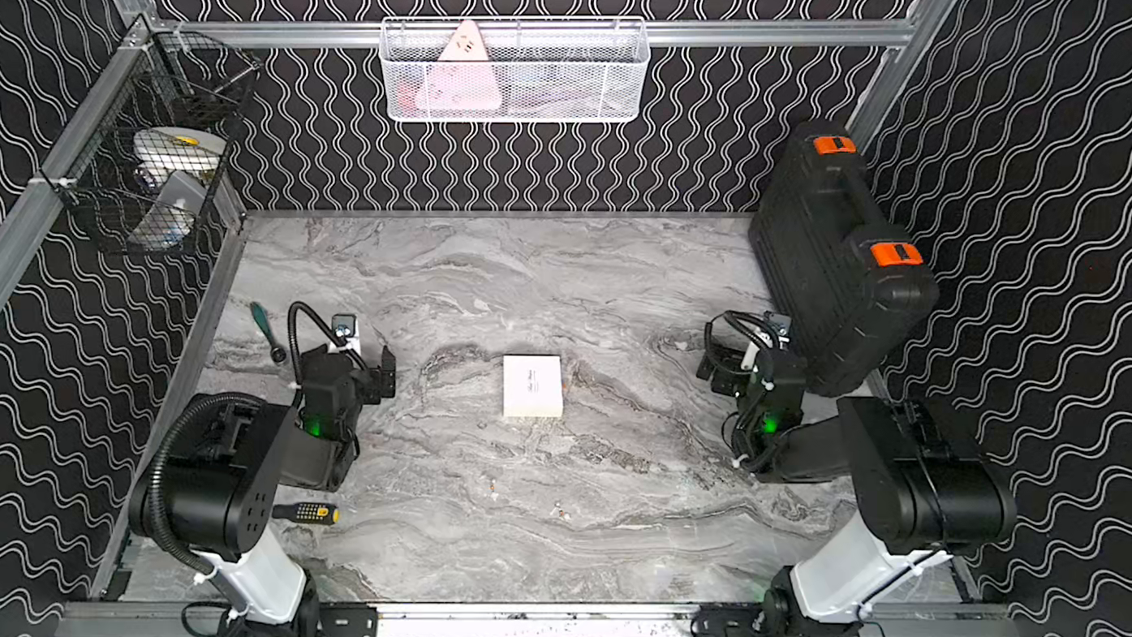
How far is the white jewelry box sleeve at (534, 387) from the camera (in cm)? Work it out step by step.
Edges: (534, 356), (534, 418)
True size: about 9.8 cm
Apparent size = 418 - 356 = 62 px
Focal length: about 610 px
Depth = focal length * true size / apparent size = 610 * 9.8 / 62 = 96.4 cm
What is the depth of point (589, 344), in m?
1.043
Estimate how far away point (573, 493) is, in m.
0.880
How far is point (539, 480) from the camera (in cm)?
89.1
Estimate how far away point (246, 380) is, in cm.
99.7
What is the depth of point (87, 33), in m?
0.826
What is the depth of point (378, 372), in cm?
87.2
